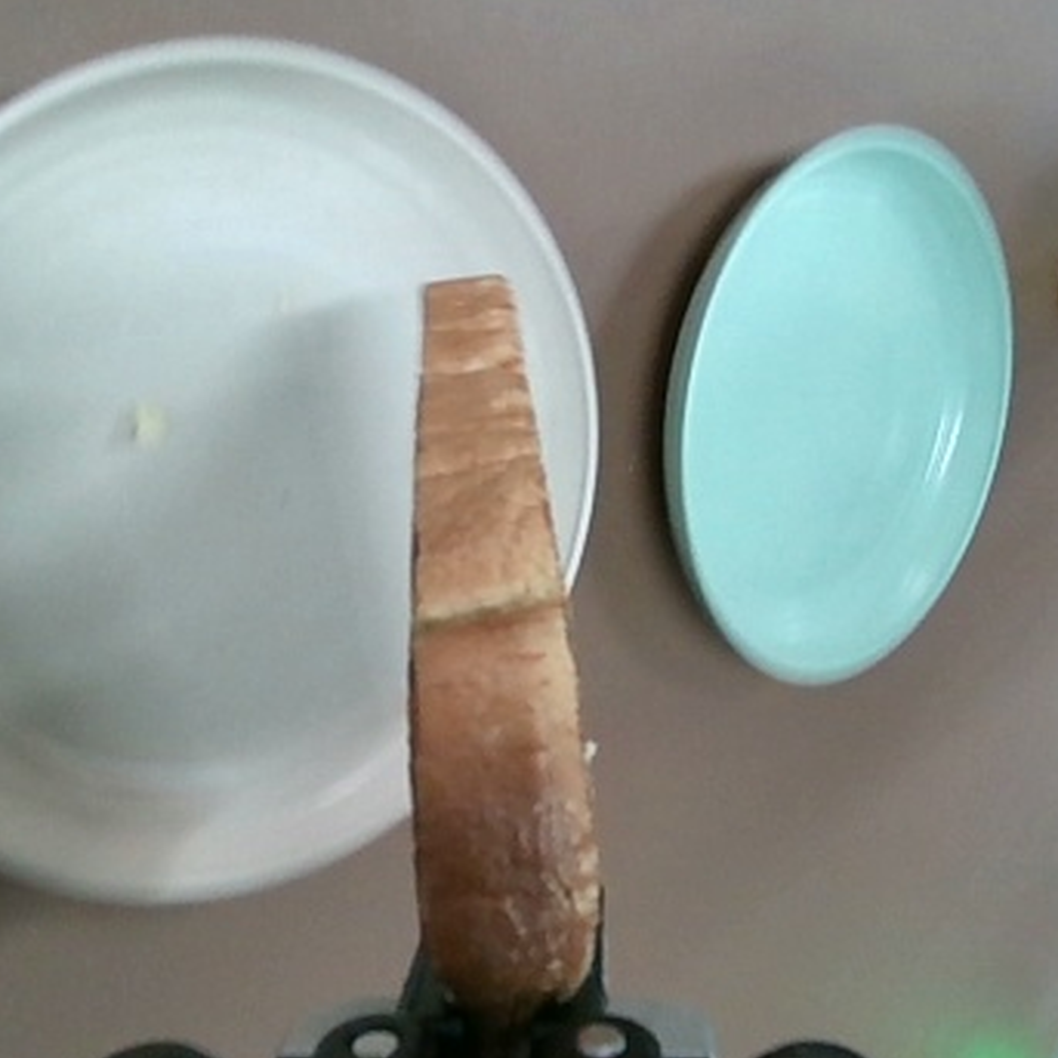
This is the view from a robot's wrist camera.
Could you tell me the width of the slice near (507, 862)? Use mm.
Around 18 mm across.
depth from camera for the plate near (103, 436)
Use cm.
It's 26.7 cm away.
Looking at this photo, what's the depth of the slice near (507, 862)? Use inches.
Estimated at 4.8 in.
